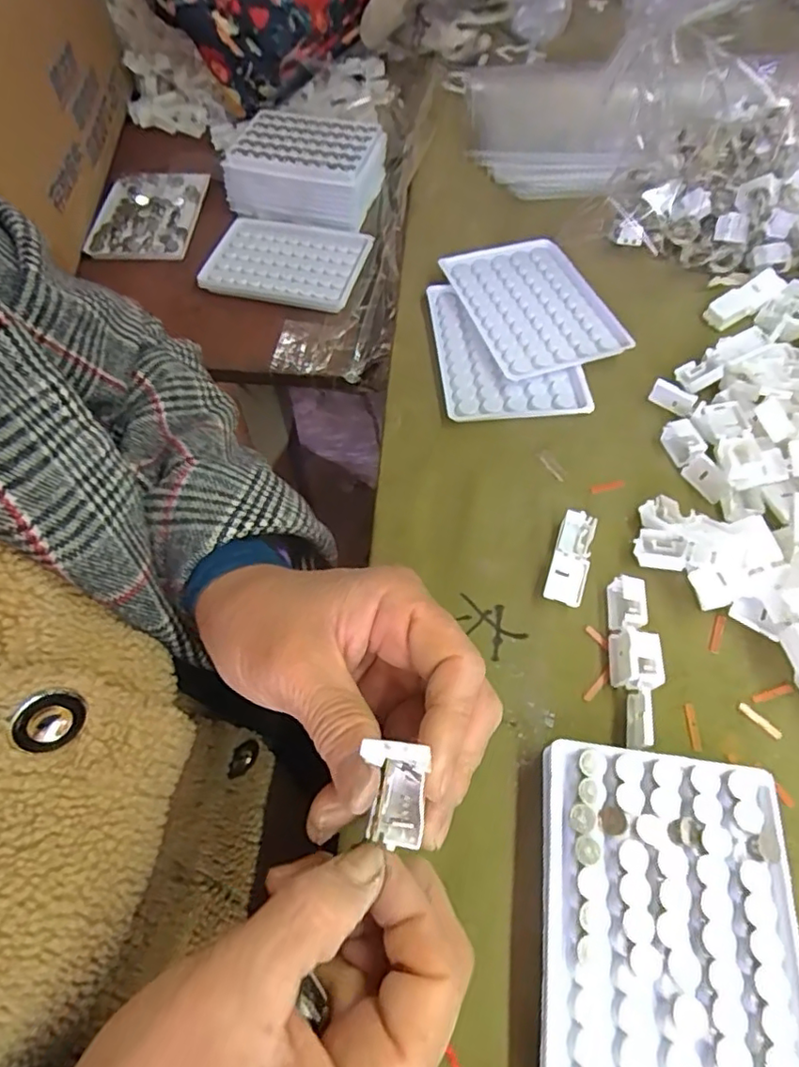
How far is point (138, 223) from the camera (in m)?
0.55
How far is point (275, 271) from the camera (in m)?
0.52
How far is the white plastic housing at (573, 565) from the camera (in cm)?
32.6
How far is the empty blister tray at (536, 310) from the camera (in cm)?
42.7
